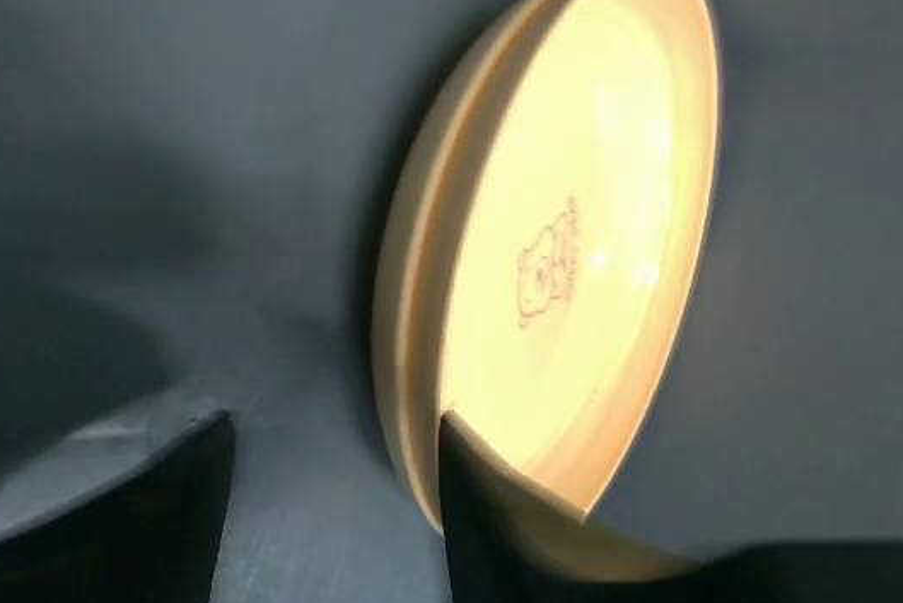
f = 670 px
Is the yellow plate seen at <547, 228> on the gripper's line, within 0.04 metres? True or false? False
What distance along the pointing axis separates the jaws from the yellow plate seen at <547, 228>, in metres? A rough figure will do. 0.09 metres
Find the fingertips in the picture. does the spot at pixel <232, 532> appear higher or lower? Lower
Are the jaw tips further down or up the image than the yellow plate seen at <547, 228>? Down
